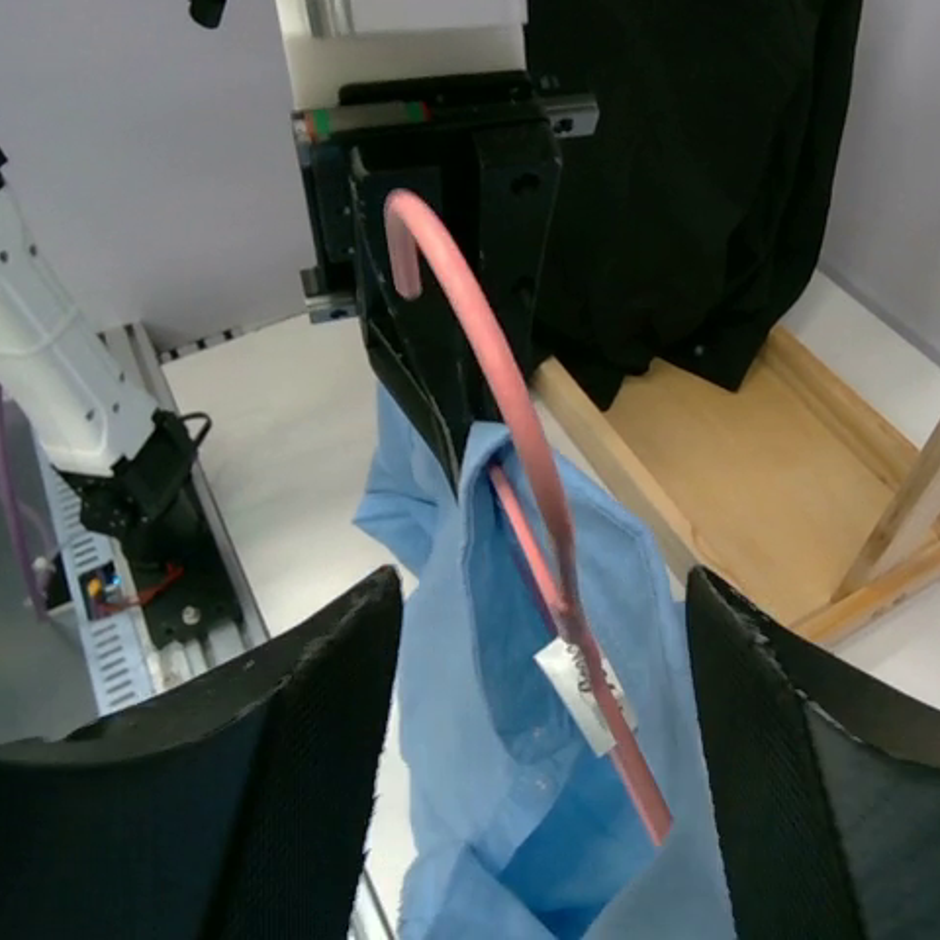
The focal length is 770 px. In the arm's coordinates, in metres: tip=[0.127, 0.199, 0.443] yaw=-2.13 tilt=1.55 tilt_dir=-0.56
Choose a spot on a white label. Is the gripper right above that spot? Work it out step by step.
White label: at (586, 696)
Where the gripper would land: (538, 932)
Error right in the image ≈ 0.012 m
Error up in the image ≈ 0.003 m
Image right, in the arm's axes = (cos(yaw), sin(yaw)) = (cos(-2.13), sin(-2.13)) = (-0.531, -0.848)
Image up, in the arm's axes = (-sin(yaw), cos(yaw)) = (0.848, -0.531)
Move = error right × image right + error up × image up = 0.012 × (-0.531, -0.848) + 0.003 × (0.848, -0.531) = (-0.004, -0.012) m
Goal = tip + move = (0.127, 0.199) + (-0.004, -0.012) = (0.123, 0.187) m
Distance to move = √((-0.004)² + (-0.012)²) = 0.013 m
Lined up (within 0.02 m)? 0.013 < 0.02, so yes
